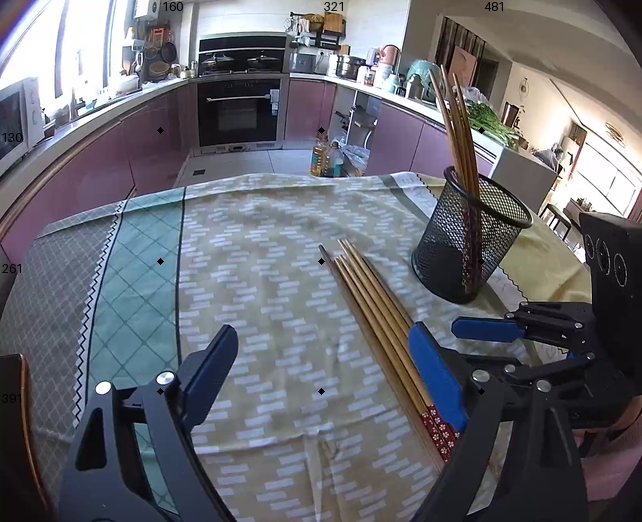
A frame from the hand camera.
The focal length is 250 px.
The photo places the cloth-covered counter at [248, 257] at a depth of 208 millimeters.
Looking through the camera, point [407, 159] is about 1078 millimeters away.
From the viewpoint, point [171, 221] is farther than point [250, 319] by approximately 59 millimeters.
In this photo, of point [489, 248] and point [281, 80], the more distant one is point [281, 80].
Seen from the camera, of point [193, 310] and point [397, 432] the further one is point [193, 310].
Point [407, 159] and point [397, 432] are 1181 millimeters apart.
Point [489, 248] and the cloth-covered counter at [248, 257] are 200 millimeters apart.
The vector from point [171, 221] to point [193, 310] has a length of 120 millimeters.
